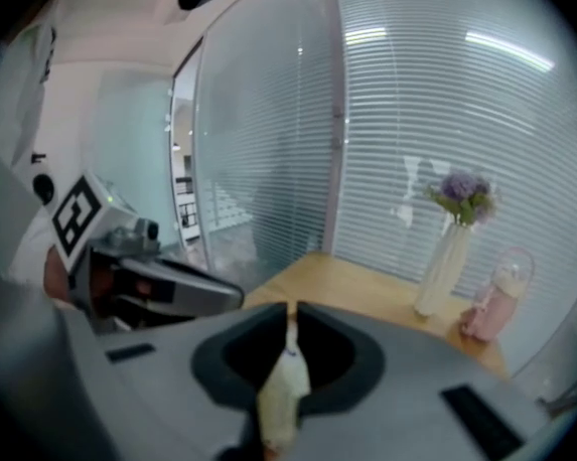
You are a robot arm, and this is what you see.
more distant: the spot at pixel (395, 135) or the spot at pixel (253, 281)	the spot at pixel (253, 281)
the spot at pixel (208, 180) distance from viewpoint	929 mm
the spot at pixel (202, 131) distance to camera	838 mm
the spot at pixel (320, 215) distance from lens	526 mm
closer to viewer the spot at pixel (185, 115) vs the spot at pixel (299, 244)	the spot at pixel (299, 244)
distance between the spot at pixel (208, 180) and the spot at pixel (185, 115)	1859 mm
